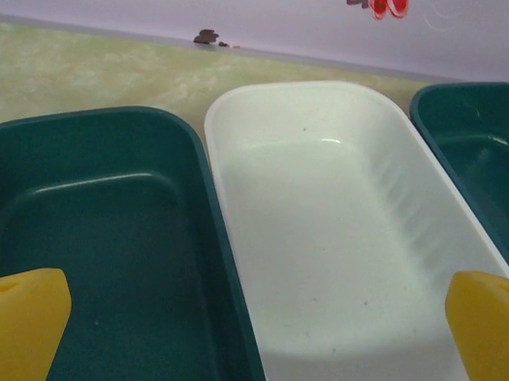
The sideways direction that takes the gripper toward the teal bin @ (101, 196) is left.
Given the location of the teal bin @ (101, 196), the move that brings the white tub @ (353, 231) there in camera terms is 0.196 m to the left, 0.029 m up and 0.009 m back.
